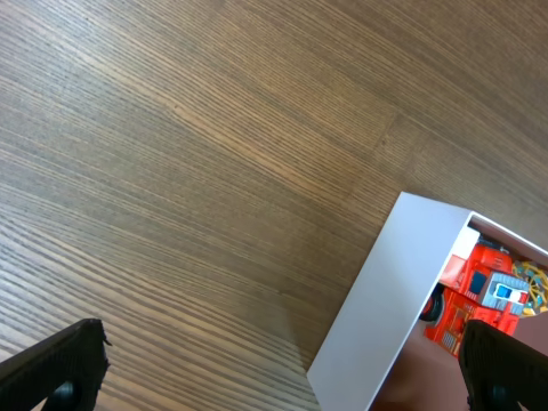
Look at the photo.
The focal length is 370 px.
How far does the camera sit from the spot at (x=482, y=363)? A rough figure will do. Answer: 0.08 m
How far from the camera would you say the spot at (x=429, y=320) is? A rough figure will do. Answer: 0.33 m
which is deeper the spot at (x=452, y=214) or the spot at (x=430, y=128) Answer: The spot at (x=430, y=128)
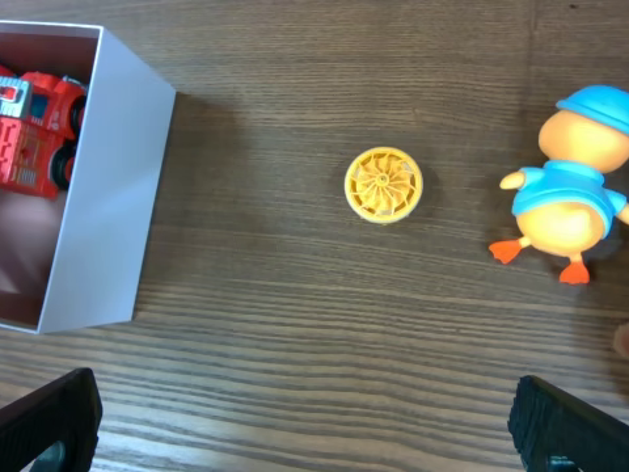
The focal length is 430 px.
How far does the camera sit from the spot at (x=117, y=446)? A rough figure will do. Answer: 0.32 m
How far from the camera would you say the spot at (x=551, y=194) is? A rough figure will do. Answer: 0.24 m
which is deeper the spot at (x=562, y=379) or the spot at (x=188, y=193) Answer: The spot at (x=188, y=193)
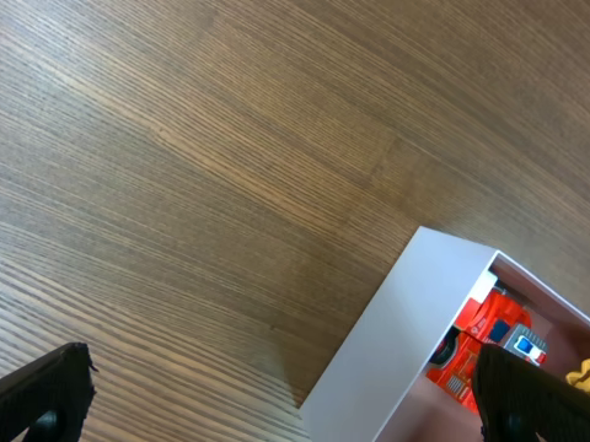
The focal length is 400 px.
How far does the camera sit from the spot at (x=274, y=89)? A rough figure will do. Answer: 0.29 m
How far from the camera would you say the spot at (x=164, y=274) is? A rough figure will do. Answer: 0.29 m
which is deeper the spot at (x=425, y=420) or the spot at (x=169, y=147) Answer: The spot at (x=425, y=420)
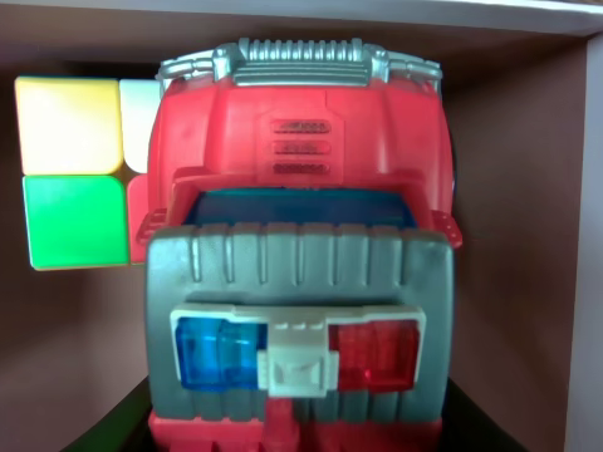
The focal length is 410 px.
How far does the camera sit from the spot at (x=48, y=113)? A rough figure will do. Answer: 0.10 m
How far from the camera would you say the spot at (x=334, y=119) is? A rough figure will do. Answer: 0.07 m
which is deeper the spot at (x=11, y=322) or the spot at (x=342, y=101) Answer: The spot at (x=11, y=322)
